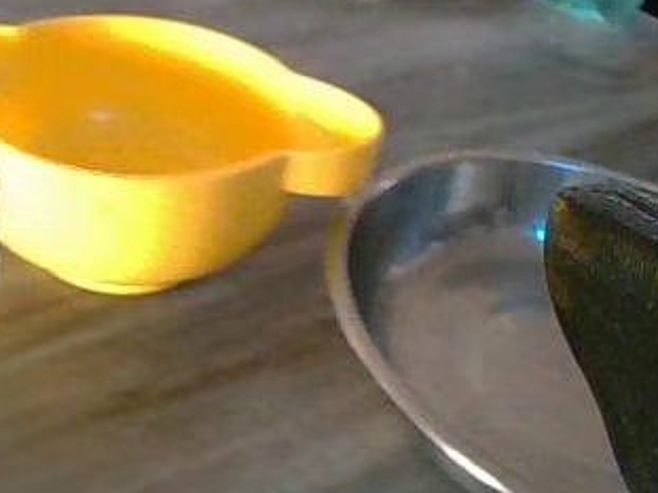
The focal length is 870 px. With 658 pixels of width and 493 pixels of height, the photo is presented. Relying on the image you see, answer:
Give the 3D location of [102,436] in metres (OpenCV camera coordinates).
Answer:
(-0.057, 0.047, 0.215)

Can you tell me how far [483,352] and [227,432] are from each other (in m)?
0.084

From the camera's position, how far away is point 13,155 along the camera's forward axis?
209 millimetres

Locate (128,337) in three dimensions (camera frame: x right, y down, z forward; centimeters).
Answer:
(-5.8, 2.6, 24.4)

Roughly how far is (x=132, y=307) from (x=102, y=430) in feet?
0.149

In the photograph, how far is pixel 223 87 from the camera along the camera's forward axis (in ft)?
0.928

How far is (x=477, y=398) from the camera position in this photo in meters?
0.251

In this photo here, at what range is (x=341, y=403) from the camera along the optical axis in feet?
0.791

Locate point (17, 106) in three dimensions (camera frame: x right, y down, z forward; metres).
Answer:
(-0.100, -0.045, 0.263)

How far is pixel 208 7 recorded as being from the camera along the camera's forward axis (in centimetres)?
46.1

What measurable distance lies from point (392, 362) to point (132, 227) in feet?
0.272

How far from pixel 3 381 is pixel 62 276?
0.033m

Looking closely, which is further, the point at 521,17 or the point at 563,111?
the point at 521,17

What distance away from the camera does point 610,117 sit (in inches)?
17.13

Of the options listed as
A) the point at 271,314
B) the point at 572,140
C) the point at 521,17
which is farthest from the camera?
the point at 521,17

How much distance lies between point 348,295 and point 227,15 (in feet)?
0.889

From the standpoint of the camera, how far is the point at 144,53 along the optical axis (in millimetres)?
284

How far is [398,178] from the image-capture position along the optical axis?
282mm

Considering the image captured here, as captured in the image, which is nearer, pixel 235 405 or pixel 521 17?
pixel 235 405

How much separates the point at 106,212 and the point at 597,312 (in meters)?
0.146

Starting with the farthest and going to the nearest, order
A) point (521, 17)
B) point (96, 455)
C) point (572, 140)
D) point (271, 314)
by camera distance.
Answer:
point (521, 17) > point (572, 140) > point (271, 314) > point (96, 455)

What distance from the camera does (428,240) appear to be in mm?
289

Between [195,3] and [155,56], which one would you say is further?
[195,3]
